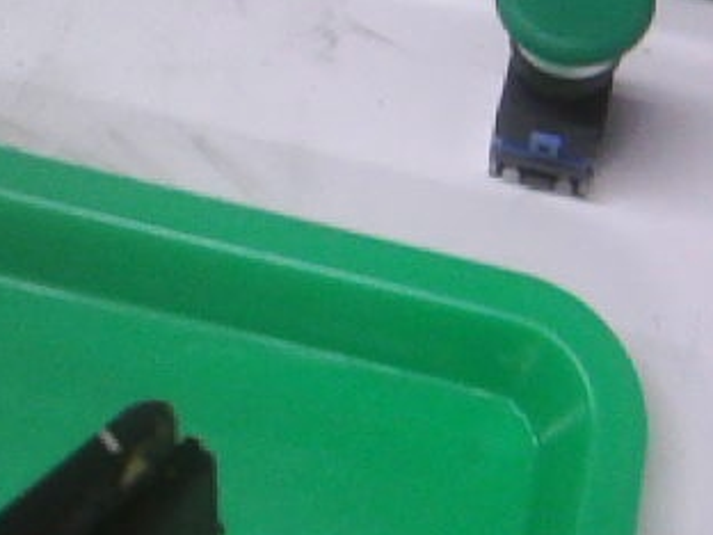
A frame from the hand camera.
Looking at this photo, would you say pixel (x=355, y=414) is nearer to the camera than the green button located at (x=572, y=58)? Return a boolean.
false

